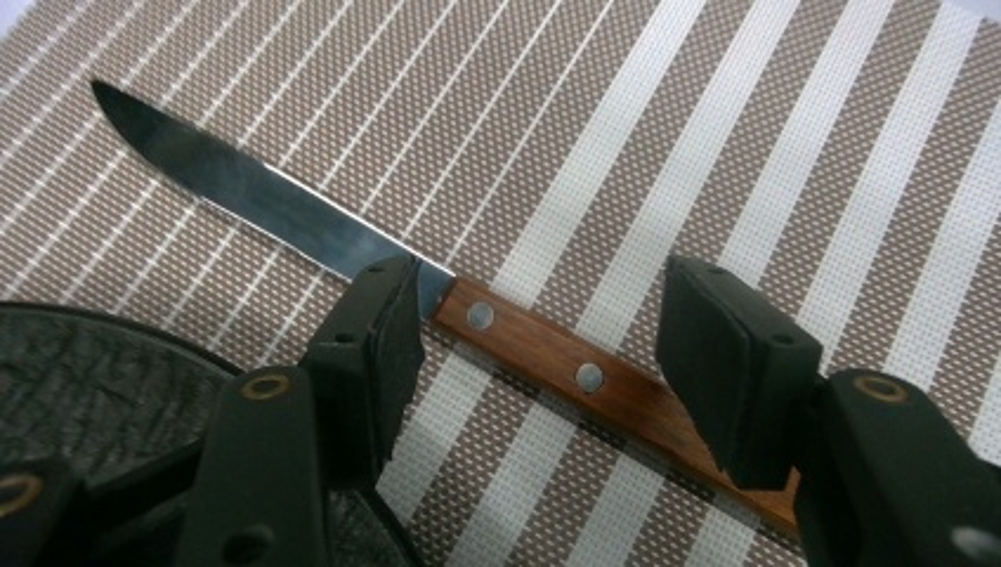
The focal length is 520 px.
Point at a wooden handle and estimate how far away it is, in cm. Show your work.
Position in the image: (537, 348)
Edges: (613, 429), (646, 374)
Span in pixels = sqrt((646 - 613)^2 + (429 - 374)^2) = 64 px
True span: about 1.4 cm
Distance = focal length * true span / span in pixels = 520 * 1.4 / 64 = 11.4 cm
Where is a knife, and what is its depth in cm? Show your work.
Position in the image: (624, 398)
Edges: (434, 325), (462, 276)
Span in pixels = sqrt((462 - 434)^2 + (325 - 276)^2) = 56 px
True span: about 1.3 cm
Distance = focal length * true span / span in pixels = 520 * 1.3 / 56 = 12.1 cm
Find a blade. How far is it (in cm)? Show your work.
Position in the image: (206, 166)
Edges: (251, 220), (277, 173)
Span in pixels = sqrt((277 - 251)^2 + (220 - 173)^2) = 54 px
True span: about 1.4 cm
Distance = focal length * true span / span in pixels = 520 * 1.4 / 54 = 13.5 cm
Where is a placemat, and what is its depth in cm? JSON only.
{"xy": [567, 138], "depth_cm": 13.2}
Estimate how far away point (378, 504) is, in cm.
8.2
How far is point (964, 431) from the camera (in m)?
0.114
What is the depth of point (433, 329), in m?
0.121
